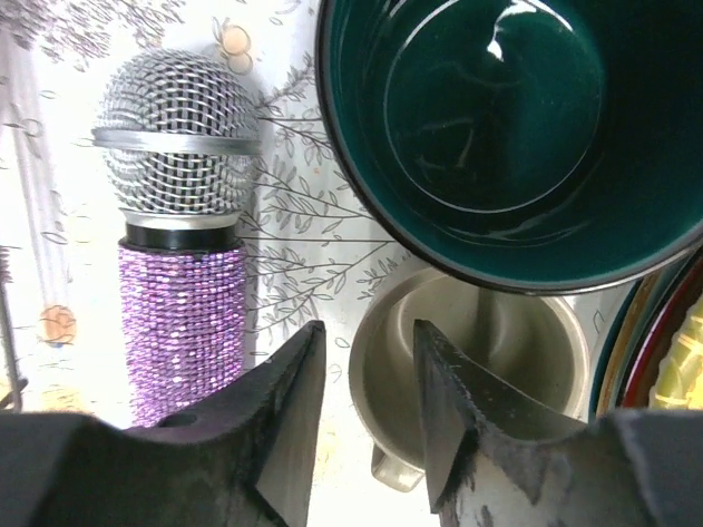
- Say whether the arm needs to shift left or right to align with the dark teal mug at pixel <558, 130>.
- right
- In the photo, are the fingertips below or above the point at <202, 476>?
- above
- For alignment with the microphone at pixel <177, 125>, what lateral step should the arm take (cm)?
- left by 5.2 centimeters
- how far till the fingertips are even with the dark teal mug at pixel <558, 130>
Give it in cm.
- 6.0 centimeters
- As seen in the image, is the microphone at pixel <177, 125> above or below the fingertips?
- above
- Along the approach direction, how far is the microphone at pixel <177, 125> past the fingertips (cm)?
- 3.4 centimeters
